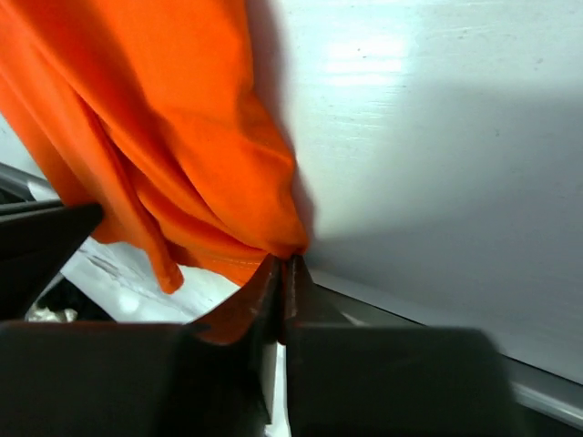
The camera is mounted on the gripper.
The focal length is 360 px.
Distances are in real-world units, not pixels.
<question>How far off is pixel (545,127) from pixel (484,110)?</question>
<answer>about 11 mm</answer>
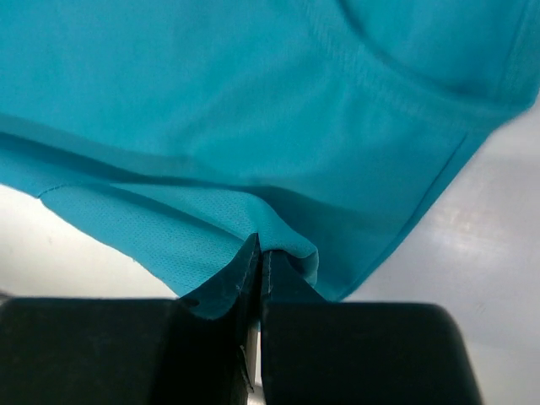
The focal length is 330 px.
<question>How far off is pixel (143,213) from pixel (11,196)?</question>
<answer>about 132 mm</answer>
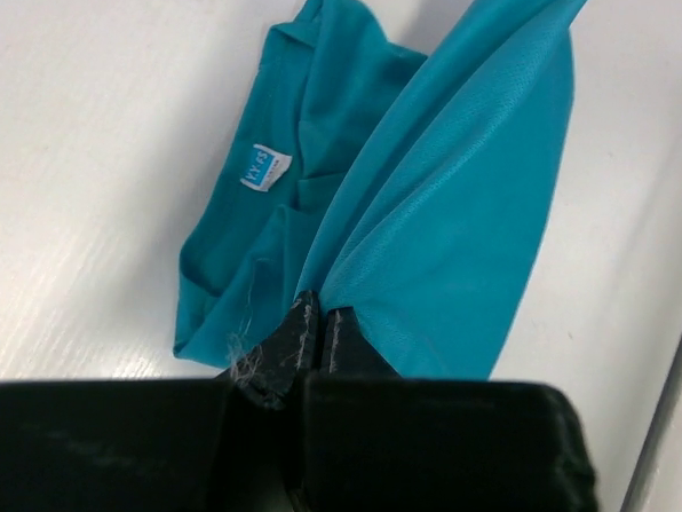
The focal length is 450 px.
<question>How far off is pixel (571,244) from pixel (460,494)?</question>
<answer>about 349 mm</answer>
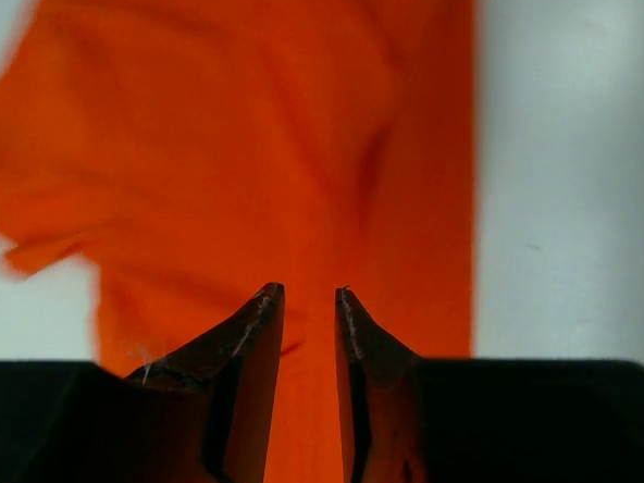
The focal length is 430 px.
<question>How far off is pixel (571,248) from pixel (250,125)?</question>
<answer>about 238 mm</answer>
